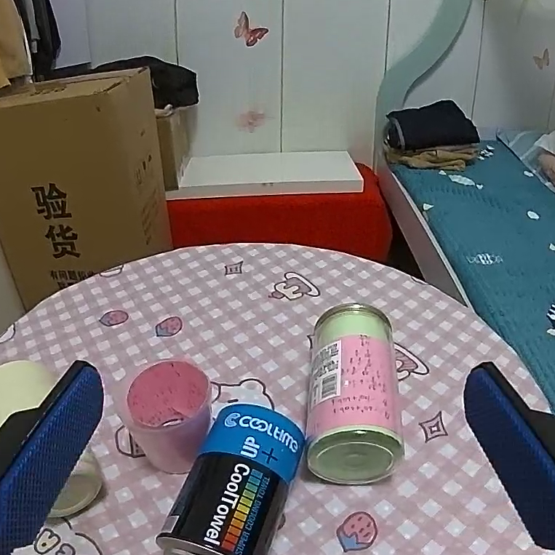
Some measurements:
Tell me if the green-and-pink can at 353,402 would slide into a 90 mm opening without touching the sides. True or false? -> true
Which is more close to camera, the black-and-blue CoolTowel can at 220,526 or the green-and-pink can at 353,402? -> the black-and-blue CoolTowel can
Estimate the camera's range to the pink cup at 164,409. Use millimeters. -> ~278 mm
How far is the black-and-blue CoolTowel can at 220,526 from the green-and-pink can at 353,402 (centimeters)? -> ~12.0 cm
